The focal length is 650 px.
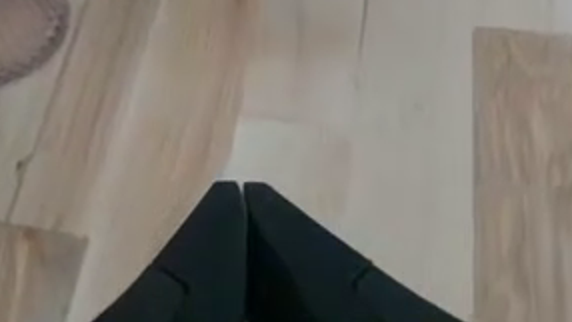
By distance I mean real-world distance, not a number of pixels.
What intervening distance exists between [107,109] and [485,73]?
0.157 m

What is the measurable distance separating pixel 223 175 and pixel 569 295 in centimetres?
12.6

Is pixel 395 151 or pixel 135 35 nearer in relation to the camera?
pixel 395 151

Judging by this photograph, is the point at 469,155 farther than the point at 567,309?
Yes

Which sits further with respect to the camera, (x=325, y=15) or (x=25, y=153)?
(x=325, y=15)

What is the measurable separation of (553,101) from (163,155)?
157 millimetres

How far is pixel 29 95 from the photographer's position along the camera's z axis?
266 millimetres

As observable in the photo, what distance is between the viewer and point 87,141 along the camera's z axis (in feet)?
0.845

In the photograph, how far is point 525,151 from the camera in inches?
10.39

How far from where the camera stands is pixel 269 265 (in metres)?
0.083

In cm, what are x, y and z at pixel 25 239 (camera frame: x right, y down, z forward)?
(-9.9, 3.0, 23.8)

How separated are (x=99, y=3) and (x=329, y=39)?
4.22 inches

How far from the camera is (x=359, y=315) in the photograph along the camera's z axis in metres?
0.066

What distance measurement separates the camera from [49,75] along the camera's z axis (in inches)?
10.67

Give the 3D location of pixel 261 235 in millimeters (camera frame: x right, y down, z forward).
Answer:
(-4, 10, 87)

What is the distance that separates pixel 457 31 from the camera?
11.36 inches

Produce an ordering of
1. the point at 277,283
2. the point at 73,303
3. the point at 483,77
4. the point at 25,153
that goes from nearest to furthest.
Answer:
1. the point at 277,283
2. the point at 73,303
3. the point at 25,153
4. the point at 483,77

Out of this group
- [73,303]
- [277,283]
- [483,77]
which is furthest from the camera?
[483,77]

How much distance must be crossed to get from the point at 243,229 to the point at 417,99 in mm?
196

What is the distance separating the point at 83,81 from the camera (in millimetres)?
270

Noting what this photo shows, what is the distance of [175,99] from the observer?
0.879 ft

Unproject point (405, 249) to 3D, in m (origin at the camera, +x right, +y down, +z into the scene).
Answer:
(0.041, 0.031, 0.244)

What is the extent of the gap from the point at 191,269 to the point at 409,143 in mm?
199
